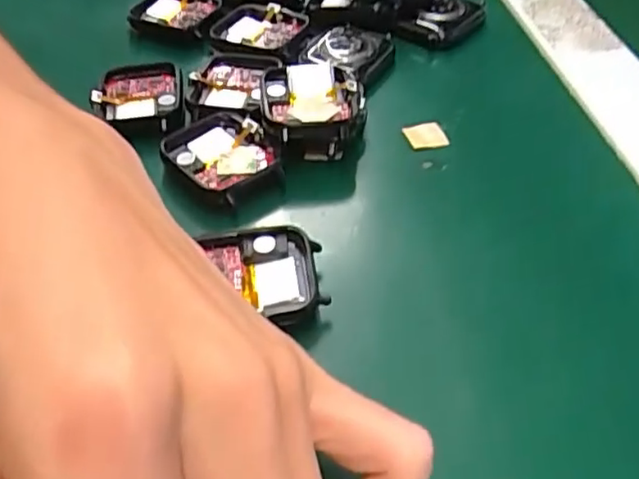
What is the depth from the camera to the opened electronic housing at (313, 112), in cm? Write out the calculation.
Edges: (260, 112), (367, 112)
Actual size across the line of sight ≈ 4.2 cm
Size in the image = 367 - 260 = 107 px
Focal length ≈ 620 px
Depth = focal length * actual size / size in the image = 620 * 4.2 / 107 = 24.3 cm
